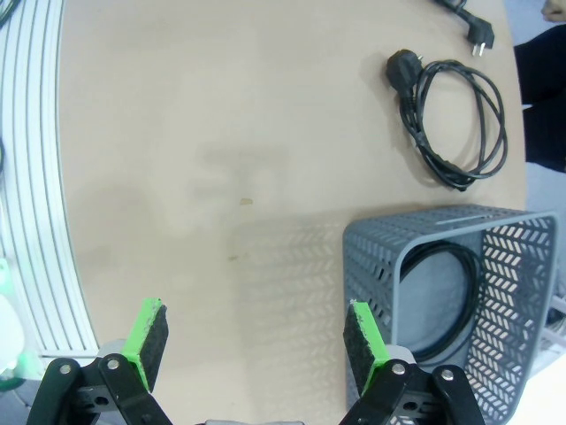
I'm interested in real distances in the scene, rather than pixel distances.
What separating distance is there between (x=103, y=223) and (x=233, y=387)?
23.5 cm

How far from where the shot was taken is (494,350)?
34.8 cm

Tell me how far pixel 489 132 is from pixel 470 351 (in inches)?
12.42

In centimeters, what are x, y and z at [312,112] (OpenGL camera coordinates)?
(2.9, 10.8, -30.9)

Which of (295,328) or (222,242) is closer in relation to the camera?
(222,242)

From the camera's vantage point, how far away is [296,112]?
1.005 feet

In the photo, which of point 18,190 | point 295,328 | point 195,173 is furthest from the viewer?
point 18,190

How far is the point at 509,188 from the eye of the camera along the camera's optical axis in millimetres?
374

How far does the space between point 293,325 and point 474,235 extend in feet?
0.844

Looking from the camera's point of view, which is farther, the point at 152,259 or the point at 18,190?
the point at 18,190

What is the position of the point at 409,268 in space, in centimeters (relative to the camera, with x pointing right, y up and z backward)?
(14.4, -5.6, -34.4)

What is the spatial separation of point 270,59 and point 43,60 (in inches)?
15.18

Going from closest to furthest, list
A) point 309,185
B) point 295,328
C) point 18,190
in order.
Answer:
point 309,185, point 295,328, point 18,190

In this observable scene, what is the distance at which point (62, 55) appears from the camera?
248 mm

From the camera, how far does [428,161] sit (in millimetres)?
324

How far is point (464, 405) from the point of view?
68 millimetres

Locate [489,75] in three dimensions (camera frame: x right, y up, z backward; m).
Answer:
(0.279, 0.195, -0.341)

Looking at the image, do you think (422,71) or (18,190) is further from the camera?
(18,190)

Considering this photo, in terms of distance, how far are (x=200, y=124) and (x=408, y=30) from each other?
262mm

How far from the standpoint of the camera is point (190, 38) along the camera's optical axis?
0.899ft

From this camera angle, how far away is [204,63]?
0.923 feet

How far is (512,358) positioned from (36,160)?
0.733m

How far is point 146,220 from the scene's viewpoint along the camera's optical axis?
0.296 metres
